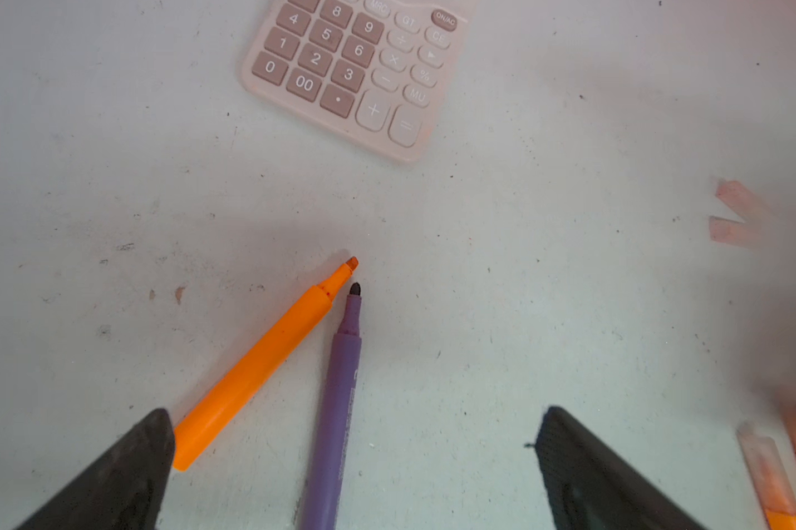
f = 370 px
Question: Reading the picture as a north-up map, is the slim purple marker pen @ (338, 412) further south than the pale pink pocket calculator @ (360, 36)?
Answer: Yes

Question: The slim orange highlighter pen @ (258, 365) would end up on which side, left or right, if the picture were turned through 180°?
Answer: Right

